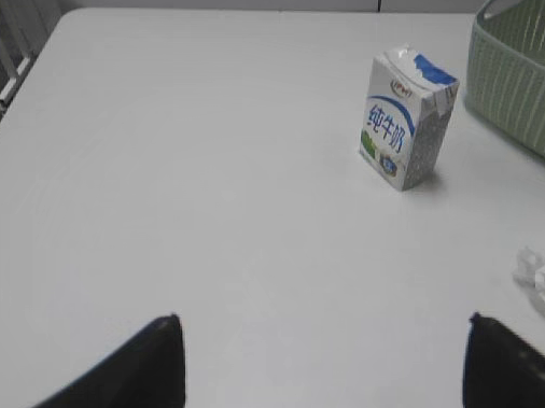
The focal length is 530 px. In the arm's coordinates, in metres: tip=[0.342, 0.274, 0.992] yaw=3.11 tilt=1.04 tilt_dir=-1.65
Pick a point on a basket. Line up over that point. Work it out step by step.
Basket: at (537, 70)
Where the gripper would land: below the image
Offset right in the image ≈ 0.197 m
Offset up in the image ≈ 0.332 m
Image right, in the arm's axes = (cos(yaw), sin(yaw)) = (cos(3.11), sin(3.11)) = (-1.000, 0.032)
Image up, in the arm's axes = (-sin(yaw), cos(yaw)) = (-0.032, -1.000)
Move = offset right × image right + offset up × image up = 0.197 × (-1.000, 0.032) + 0.332 × (-0.032, -1.000) = (-0.208, -0.326) m
New position = tip + move = (0.342, 0.274) + (-0.208, -0.326) = (0.134, -0.052) m
Distance to move = √((-0.208)² + (-0.326)²) = 0.387 m
Lined up already (within 0.02 m)? 0.387 ≥ 0.02, so no
